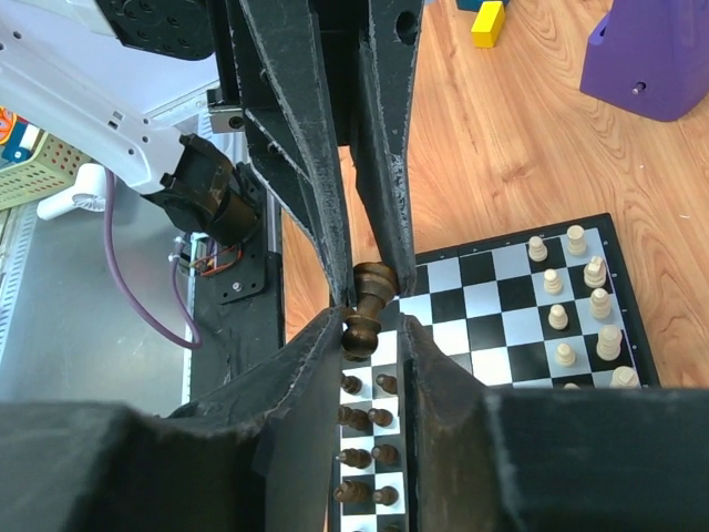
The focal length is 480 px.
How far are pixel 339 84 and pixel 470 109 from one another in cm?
41.8

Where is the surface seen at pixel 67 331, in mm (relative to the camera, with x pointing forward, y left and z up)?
(685, 397, -91)

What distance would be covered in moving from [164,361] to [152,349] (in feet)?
0.096

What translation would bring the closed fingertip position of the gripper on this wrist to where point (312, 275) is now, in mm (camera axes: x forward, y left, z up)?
(398, 51, 7)

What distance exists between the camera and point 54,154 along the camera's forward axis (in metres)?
0.770

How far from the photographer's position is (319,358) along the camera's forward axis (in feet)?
0.336

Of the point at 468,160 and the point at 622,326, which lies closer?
the point at 622,326

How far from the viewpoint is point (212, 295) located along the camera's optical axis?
0.595 meters

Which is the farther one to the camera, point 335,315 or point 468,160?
point 468,160

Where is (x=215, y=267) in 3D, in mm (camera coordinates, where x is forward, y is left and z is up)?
(601, 170, -2)

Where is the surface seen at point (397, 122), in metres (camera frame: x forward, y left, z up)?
(0.142, -0.013, 0.043)

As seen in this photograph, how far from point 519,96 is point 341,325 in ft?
1.577

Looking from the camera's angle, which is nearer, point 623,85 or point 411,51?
point 411,51

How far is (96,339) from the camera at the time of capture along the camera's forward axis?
0.654 meters

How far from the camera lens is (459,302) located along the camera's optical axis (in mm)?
442

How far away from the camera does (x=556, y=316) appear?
14.87 inches

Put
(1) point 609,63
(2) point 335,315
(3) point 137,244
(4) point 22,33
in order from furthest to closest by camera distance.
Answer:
(3) point 137,244 → (1) point 609,63 → (4) point 22,33 → (2) point 335,315

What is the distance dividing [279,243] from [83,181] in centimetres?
35.3

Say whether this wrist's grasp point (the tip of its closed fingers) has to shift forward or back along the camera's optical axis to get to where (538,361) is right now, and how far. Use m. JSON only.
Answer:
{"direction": "forward", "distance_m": 0.240}

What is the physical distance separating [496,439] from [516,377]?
39.2 centimetres

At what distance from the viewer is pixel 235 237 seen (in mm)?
583

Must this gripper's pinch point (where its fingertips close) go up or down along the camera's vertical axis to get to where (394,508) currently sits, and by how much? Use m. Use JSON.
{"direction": "down", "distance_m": 0.184}

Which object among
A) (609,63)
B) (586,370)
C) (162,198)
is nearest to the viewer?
(586,370)

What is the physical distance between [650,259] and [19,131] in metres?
0.900

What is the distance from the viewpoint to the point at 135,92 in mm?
794

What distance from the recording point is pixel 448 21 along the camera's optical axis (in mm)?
624

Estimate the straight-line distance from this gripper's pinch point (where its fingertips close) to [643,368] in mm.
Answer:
308
